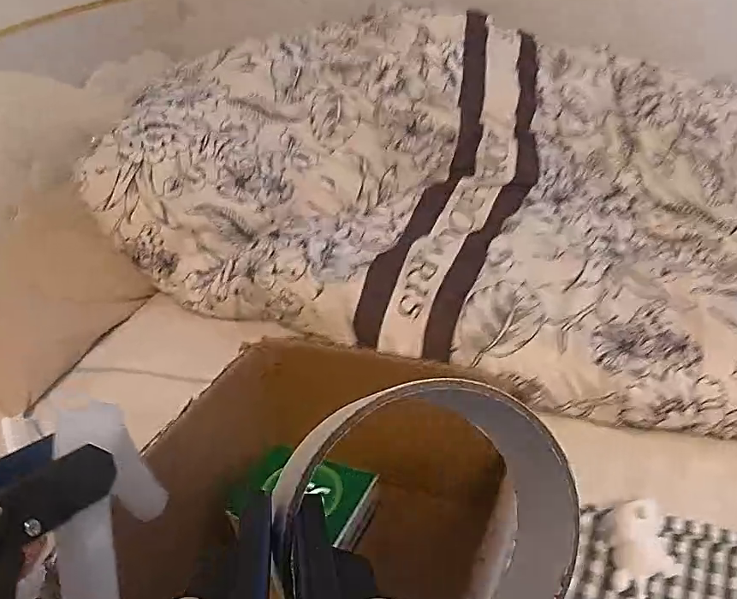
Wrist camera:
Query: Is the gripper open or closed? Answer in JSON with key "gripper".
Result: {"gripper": "closed around the edge of a ring"}
Query: Which is nearer in depth, the spot at column 596, row 130 or the spot at column 124, row 18?
Result: spot at column 596, row 130
Query: whats closer to the camera the tape roll at pixel column 537, row 482 or the green carton at pixel column 341, row 490
Result: tape roll
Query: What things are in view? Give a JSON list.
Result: ["floral bedding with dark stripes", "cardboard box", "green box", "large grey ring", "black gripper fingers", "black-and-white checked cloth", "small white object"]
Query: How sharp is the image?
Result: The image is somewhat soft, with fine details smeared.
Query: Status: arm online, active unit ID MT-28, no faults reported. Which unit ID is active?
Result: The active unit ID is MT-28.
Query: Work out how far the spot at column 132, row 158 is from the tape roll at pixel column 537, row 482. [millimeters]
Result: 793
